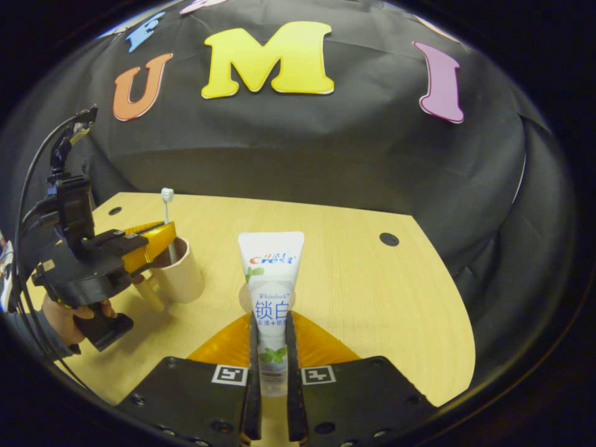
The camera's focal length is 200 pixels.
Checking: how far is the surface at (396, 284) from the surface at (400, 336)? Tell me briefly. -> 0.132 m
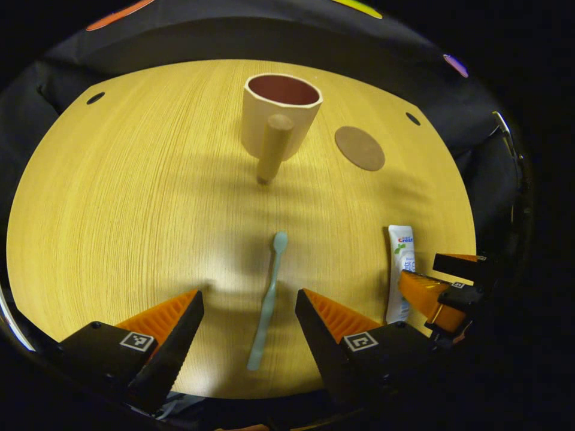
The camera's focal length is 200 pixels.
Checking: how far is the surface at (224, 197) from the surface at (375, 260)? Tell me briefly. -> 0.195 m
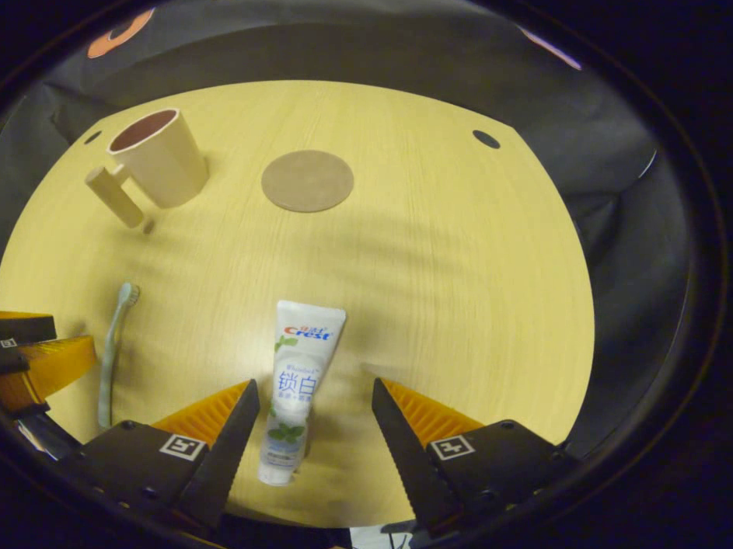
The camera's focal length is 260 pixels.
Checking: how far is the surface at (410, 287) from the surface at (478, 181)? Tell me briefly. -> 0.183 m
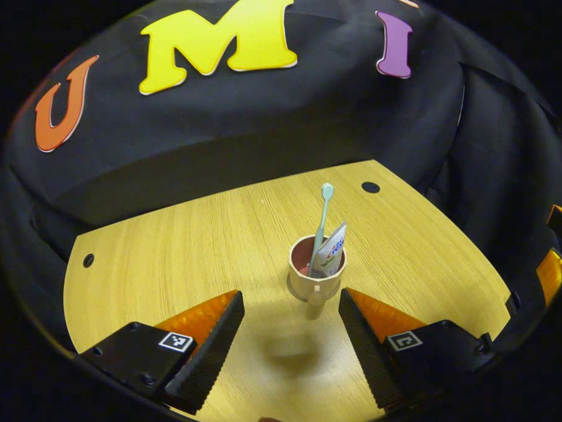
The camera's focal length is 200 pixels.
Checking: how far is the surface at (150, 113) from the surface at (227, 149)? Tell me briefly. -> 0.224 m
